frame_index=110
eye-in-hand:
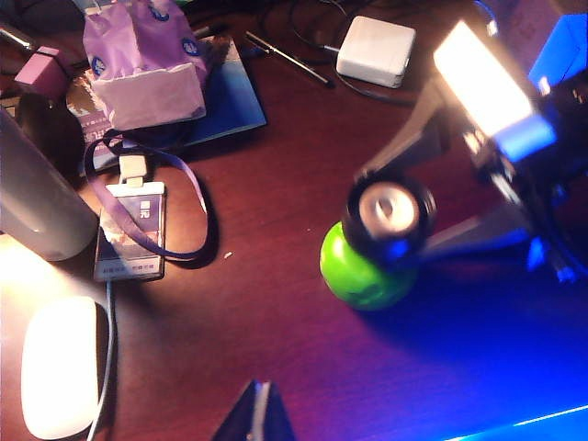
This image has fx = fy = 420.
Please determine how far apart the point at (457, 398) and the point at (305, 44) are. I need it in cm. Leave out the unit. 44.0
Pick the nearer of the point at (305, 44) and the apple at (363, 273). apple at (363, 273)
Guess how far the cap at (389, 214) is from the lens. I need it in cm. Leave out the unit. 28.4
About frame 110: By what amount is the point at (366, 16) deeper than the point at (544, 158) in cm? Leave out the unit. 31.1
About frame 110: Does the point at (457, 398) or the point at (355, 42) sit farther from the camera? point at (355, 42)
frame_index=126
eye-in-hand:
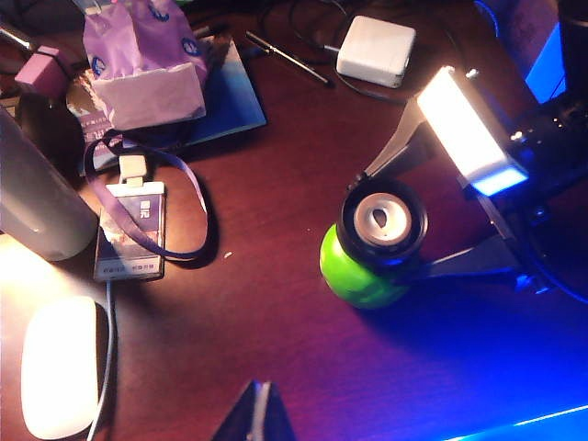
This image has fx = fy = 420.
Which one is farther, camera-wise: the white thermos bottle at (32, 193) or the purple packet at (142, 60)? purple packet
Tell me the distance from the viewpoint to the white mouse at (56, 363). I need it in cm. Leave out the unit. 34.2
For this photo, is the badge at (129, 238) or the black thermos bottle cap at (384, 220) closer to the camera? black thermos bottle cap
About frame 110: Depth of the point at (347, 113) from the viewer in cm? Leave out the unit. 48.4
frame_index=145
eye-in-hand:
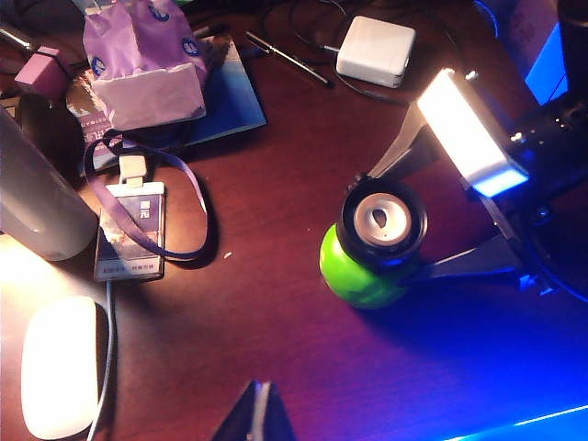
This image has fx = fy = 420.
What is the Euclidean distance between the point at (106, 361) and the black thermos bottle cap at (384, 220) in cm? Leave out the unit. 25.8
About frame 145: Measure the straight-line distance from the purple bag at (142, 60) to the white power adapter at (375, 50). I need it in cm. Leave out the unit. 25.8
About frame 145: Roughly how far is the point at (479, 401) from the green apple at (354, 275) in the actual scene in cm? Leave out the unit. 14.9
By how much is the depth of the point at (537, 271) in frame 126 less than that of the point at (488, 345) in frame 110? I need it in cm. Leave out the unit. 9.9
